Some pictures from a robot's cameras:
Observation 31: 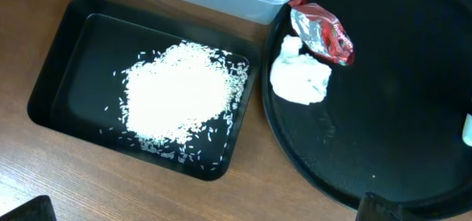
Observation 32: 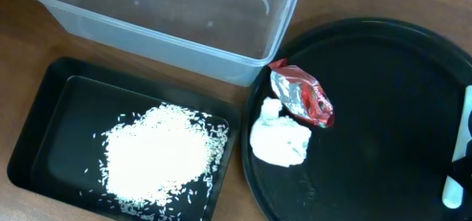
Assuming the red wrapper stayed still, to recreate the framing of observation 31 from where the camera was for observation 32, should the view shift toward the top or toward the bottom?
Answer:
toward the bottom
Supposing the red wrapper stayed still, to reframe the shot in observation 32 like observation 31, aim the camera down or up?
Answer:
down
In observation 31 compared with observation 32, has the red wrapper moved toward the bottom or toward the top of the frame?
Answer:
toward the top
